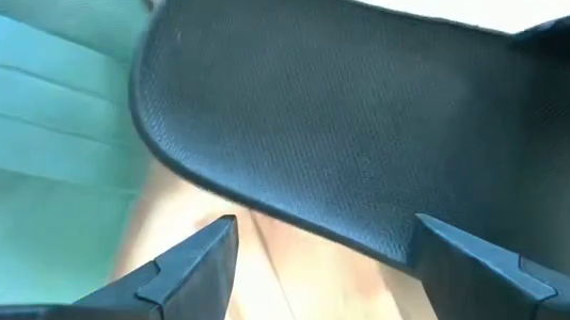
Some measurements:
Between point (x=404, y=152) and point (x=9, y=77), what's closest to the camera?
point (x=404, y=152)
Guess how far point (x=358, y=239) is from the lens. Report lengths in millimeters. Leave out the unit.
109
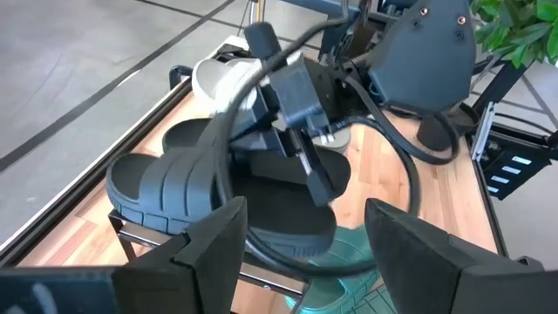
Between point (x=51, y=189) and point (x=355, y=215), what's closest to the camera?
point (x=355, y=215)
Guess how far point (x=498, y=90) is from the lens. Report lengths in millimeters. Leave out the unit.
669
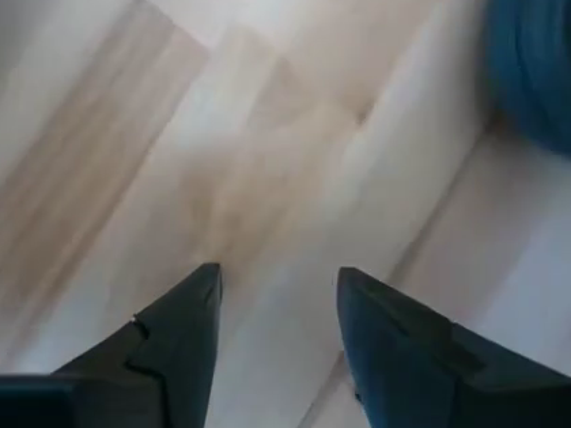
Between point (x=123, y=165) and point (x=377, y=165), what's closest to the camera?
point (x=123, y=165)
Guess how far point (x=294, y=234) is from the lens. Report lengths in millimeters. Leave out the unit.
121
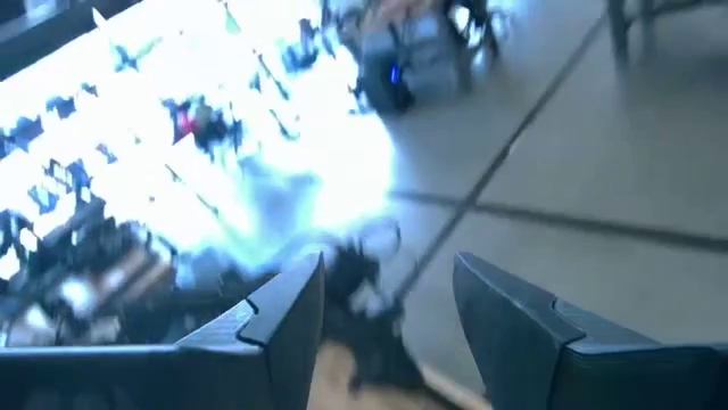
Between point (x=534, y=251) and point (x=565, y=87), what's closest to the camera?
point (x=534, y=251)
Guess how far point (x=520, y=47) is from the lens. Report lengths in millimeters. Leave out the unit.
3458
